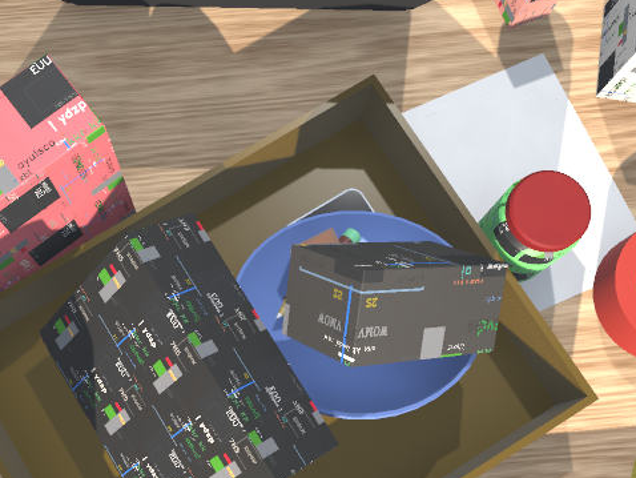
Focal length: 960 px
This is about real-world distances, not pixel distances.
distance from the point at (57,306) to the point at (226,293) is roughly 7.5 inches
The distance between the lens and the point at (635,336) is 30.2 inches.
The vector from the point at (631,276) to the point at (84,326) has a length of 16.7 inches.
From the look of it, the point at (57,306) is 30.4 inches from the camera.
